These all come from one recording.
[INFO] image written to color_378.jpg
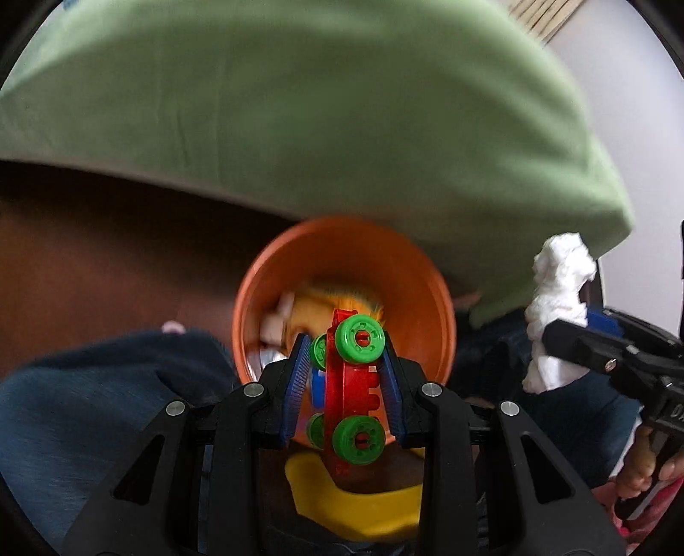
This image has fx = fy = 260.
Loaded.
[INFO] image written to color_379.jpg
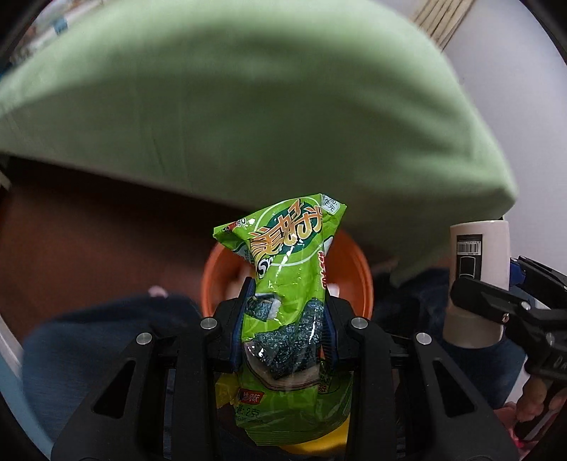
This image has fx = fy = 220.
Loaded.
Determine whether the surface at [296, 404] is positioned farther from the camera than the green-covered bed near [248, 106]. no
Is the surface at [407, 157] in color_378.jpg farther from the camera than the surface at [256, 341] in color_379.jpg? yes
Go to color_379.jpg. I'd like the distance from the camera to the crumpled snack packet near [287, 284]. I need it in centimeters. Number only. 8.6
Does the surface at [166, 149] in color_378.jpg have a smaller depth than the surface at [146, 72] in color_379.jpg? no
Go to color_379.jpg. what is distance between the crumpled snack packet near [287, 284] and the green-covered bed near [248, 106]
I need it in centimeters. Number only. 15.3
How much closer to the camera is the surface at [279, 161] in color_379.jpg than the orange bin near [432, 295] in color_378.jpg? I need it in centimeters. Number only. 8.2
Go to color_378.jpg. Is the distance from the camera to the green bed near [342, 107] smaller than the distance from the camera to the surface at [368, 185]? yes
